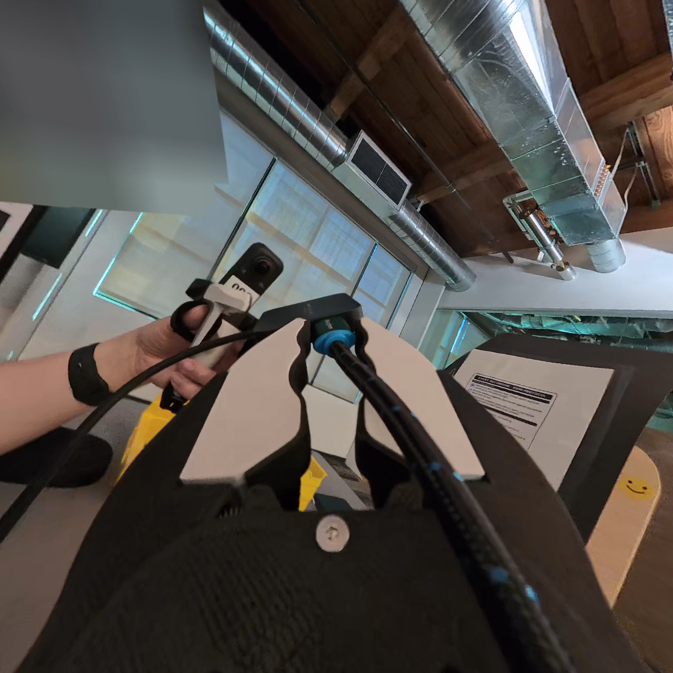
Between the surface at [122, 369] and the surface at [442, 198], which is at greater depth?
=> the surface at [442, 198]
What's the range from the camera to the surface at [523, 164], in centimetres? A rough figure will do.
=> 185 centimetres
what depth is the surface at [100, 381] at
(Unit: centimetres) A rough figure will do.
=> 27 centimetres
Give me the depth of the surface at [347, 7]. (Unit: centimetres) A rough figure will do.
=> 208 centimetres
